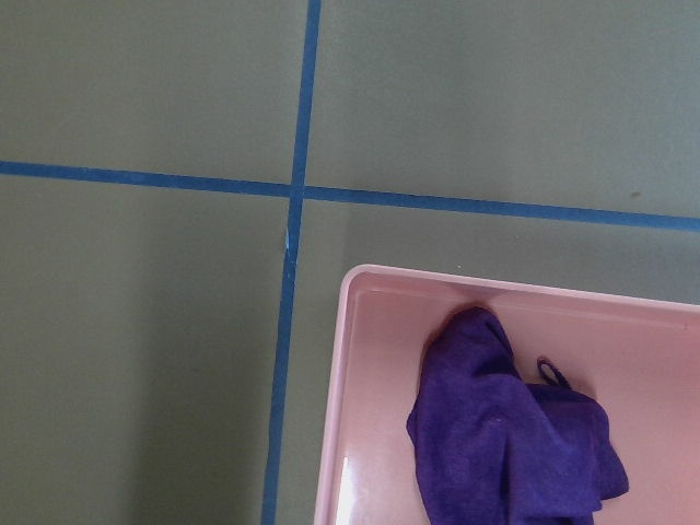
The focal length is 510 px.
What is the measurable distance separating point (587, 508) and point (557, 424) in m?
0.05

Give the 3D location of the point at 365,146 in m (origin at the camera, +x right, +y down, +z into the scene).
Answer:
(0.011, -0.089, 0.390)

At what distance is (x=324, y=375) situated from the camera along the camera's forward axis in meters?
0.38

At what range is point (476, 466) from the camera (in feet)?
1.10

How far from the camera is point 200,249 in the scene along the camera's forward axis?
38.3cm

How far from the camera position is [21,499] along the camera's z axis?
0.37 m

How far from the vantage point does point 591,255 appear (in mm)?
387

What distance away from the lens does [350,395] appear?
37.3 cm

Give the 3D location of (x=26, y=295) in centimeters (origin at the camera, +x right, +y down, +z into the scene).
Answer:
(-24.4, 2.6, 37.9)

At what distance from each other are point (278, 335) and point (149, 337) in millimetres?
96

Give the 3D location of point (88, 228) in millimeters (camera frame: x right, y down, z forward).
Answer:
(-199, -25, 383)

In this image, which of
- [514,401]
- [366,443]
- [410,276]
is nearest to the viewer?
[410,276]

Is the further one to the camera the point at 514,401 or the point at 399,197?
the point at 399,197

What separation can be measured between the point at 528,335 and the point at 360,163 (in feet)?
0.59

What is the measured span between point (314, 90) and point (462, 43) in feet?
0.40

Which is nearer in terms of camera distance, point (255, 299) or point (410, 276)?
point (410, 276)

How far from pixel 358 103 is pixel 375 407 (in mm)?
231

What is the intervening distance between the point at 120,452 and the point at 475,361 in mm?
266

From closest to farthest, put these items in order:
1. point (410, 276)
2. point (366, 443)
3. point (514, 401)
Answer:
point (410, 276) < point (514, 401) < point (366, 443)

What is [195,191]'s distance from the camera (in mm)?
386

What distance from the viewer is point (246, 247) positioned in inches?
15.10

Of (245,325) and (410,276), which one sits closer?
(410,276)

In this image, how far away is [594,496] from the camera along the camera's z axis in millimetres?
305
